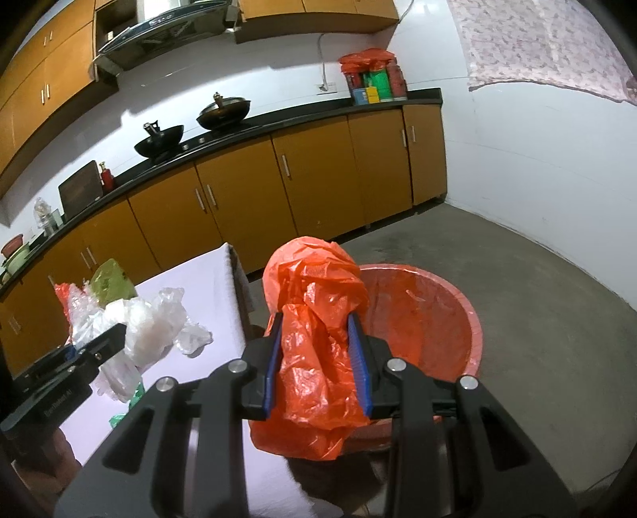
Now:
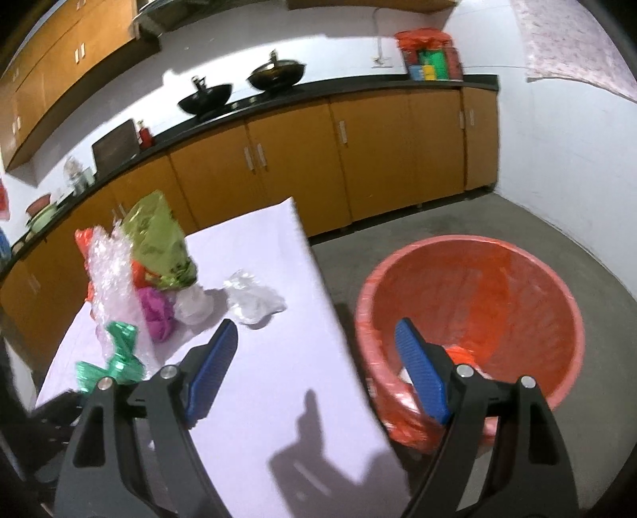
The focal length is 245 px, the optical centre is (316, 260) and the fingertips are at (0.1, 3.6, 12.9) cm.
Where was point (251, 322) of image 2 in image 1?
[187, 352]
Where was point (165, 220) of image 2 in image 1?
[120, 280]
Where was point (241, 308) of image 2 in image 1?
[179, 342]
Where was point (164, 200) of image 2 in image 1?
[117, 266]
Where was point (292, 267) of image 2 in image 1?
[219, 307]
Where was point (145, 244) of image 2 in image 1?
[107, 299]
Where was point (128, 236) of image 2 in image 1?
[95, 293]
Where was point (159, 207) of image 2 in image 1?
[114, 271]
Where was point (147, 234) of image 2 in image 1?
[108, 291]
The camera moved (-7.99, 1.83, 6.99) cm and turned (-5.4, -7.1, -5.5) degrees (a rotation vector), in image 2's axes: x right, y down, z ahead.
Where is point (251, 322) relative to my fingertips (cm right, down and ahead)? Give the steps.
In image 1: (187, 352)
Lens distortion: too large to triangulate
Depth by eye ≈ 24.1 cm
Right of the camera ≈ -6.8 cm
Down from the camera ≈ 6.4 cm
From the fingertips = (right, down, depth) - fingertips = (-6.8, 6.4, 24.1) - (0.1, 3.6, 12.9) = (-6.9, 2.8, 11.2) cm
Between the fingers? no
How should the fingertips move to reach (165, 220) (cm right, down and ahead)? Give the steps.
In image 1: (120, 280)
Lens distortion: too large to triangulate
Depth by eye ≈ 20.3 cm
Right of the camera ≈ -14.7 cm
Down from the camera ≈ -3.8 cm
From the fingertips = (right, down, depth) - fingertips = (-14.7, -3.8, 20.3) - (0.1, 3.6, 12.9) = (-14.8, -7.4, 7.4) cm
Between the fingers? no
